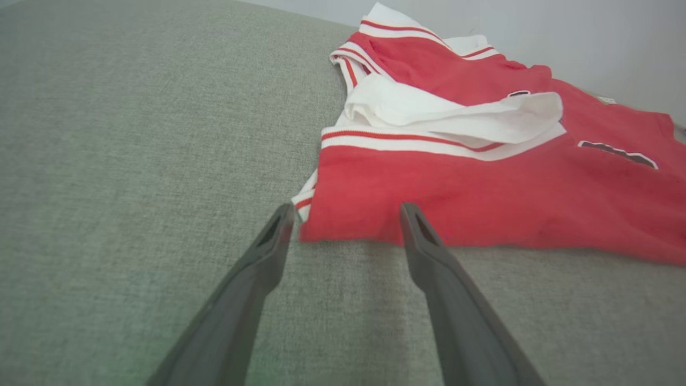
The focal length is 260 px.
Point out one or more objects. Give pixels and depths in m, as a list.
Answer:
- garment (482,183): 0.136 m

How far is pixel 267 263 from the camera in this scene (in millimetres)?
81

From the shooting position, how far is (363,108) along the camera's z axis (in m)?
0.149

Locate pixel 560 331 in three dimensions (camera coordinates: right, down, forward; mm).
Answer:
(103, 60, 118)

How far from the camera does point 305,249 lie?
114mm

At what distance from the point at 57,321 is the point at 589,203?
25.3 centimetres

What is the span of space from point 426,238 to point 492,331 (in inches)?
1.49

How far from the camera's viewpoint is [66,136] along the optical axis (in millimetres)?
120

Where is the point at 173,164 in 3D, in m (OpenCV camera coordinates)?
(-0.081, -0.019, 0.123)

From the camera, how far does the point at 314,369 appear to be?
9.2 cm

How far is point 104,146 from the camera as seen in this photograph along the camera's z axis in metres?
0.121

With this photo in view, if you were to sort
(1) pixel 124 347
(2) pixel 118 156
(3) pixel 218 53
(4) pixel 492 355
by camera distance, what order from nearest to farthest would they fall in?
(4) pixel 492 355, (1) pixel 124 347, (2) pixel 118 156, (3) pixel 218 53

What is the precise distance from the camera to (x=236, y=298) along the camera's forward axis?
0.068 meters

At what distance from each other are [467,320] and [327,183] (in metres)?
0.078

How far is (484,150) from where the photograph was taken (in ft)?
0.484

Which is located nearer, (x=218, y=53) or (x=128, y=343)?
(x=128, y=343)

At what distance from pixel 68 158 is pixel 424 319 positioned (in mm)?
175

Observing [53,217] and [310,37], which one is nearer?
[53,217]
